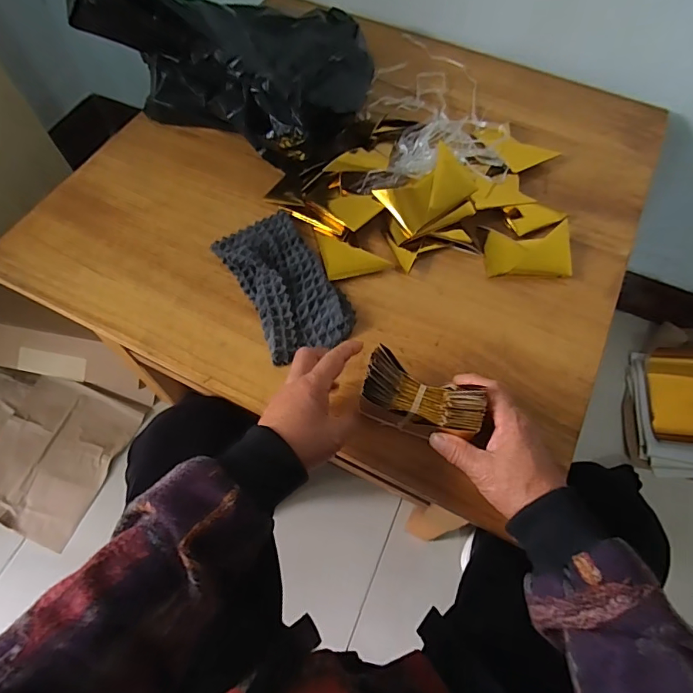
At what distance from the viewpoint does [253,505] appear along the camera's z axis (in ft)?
1.021

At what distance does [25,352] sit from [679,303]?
4.298 ft

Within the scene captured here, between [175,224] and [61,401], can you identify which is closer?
[175,224]

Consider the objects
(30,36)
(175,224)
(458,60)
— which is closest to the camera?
(175,224)

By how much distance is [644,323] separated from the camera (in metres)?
1.033

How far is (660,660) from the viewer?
27.4 centimetres

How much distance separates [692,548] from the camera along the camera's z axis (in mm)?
805

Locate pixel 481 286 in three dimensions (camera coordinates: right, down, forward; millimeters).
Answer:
(154, -68, 523)

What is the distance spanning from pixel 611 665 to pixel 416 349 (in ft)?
0.952

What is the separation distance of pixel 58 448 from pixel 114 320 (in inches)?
21.03

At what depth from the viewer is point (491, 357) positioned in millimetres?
477

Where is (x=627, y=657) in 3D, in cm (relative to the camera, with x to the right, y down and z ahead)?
(17.1, 18.9, 27.9)

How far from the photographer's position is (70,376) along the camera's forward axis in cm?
86.9

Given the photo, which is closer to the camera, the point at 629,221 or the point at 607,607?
the point at 607,607

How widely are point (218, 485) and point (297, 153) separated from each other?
0.423 meters

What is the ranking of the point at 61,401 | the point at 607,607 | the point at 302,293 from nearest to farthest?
the point at 607,607 < the point at 302,293 < the point at 61,401

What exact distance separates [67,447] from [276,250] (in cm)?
64.9

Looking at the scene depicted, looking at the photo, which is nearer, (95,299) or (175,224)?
(95,299)

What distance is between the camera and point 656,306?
0.999m

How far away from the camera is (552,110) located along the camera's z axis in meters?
0.658

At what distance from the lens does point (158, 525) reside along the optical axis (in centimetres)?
29.2

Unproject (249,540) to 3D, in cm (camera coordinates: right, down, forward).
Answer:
(-6.8, 13.6, 32.0)

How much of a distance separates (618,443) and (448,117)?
707 millimetres
